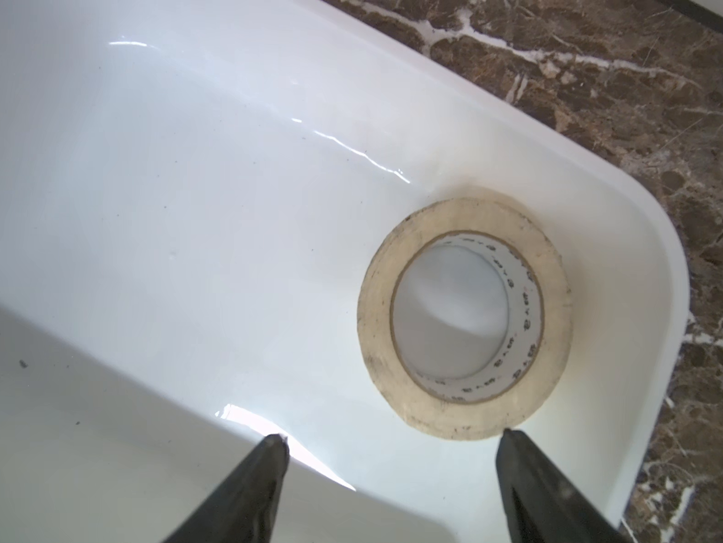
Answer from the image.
Input: Advance the TCP 3 centimeters along its approach direction: would it remain short of the art tape roll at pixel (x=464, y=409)? Yes or no?
Output: yes
Input: Is my end effector aligned on the art tape roll inside 3 centimeters? Yes or no?
Output: no
